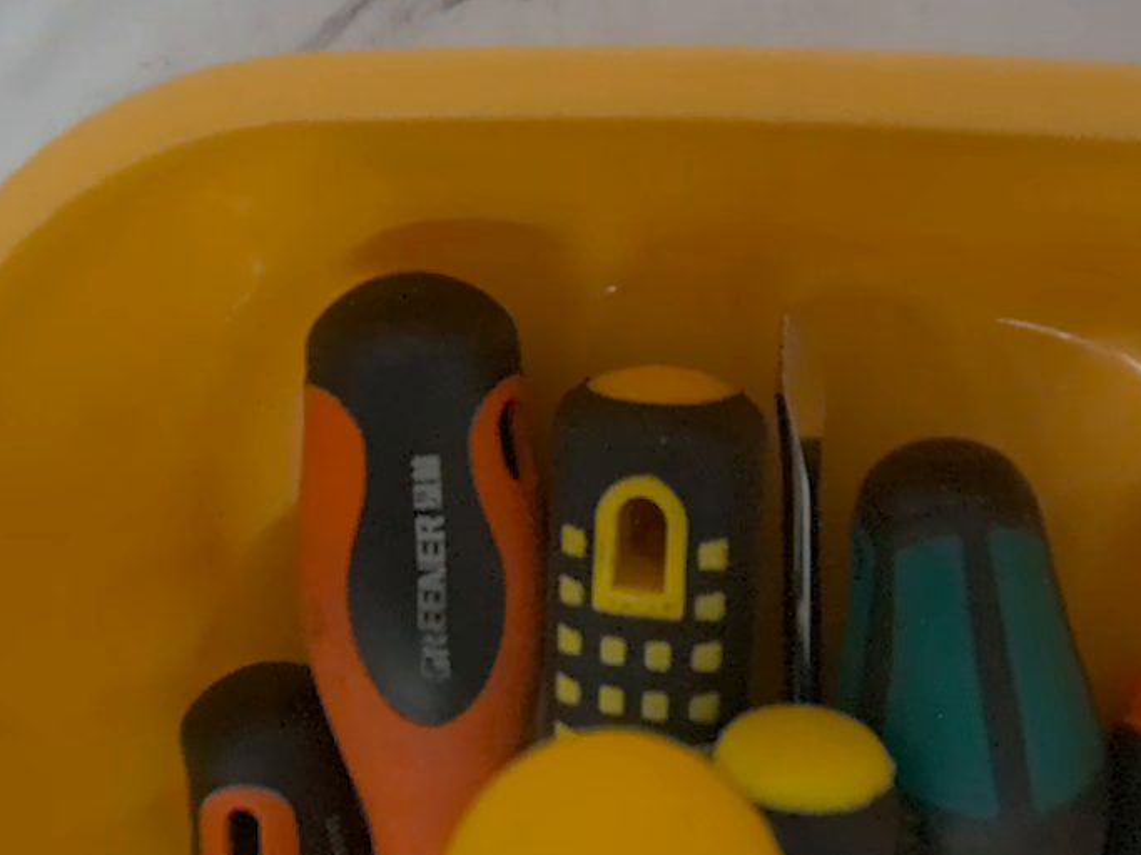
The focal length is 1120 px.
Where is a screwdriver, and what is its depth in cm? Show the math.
Location: (423, 480)
Endpoints: (303, 607), (537, 607)
Apparent size = 537 − 303 = 234 px
Physical size ≈ 2.7 cm
Depth = focal length × physical size / apparent size = 1120 × 2.7 / 234 = 12.9 cm
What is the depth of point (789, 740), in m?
0.112
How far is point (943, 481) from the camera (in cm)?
12.1
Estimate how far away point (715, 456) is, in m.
0.124
